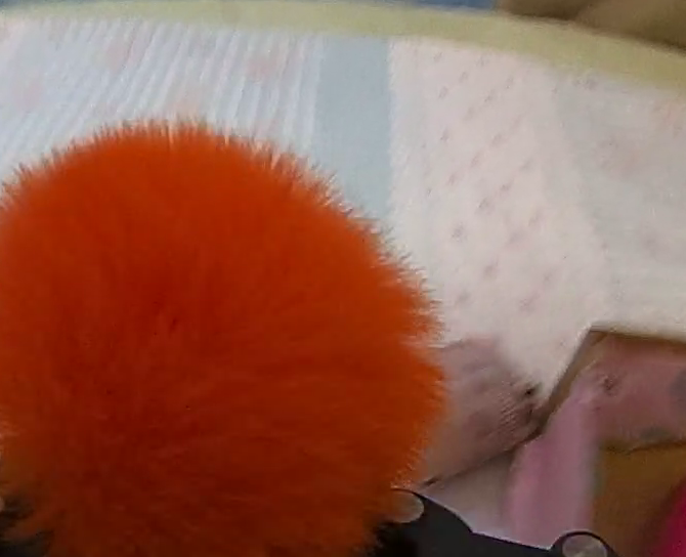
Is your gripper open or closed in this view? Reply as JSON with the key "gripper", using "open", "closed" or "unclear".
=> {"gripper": "unclear"}
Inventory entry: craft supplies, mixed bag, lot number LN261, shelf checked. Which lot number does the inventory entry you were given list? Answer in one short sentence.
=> The entry lists lot number LN261.
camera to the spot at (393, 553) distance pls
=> 3.1 inches
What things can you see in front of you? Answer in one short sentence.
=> I can see a fluffy orange pompom, a pale patterned cloth, some pink material and black parts along the bottom edge.
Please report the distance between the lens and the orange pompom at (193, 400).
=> 2.8 inches
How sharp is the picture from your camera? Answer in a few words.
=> Rather soft and slightly blurry.
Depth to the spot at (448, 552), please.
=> 2.9 inches
